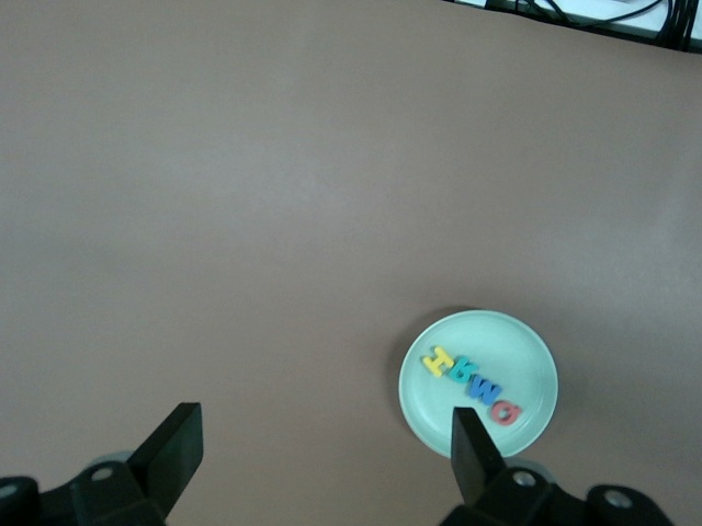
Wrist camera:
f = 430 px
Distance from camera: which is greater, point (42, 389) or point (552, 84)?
Point (42, 389) is the farther one.

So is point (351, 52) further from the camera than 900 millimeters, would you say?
no

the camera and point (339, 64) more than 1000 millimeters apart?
no

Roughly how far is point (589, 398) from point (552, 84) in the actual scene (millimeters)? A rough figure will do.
It's about 408 millimeters.

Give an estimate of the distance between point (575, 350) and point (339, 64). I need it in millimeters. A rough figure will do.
Somewhere around 485 millimeters.

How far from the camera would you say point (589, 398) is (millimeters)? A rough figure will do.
555 millimeters from the camera.

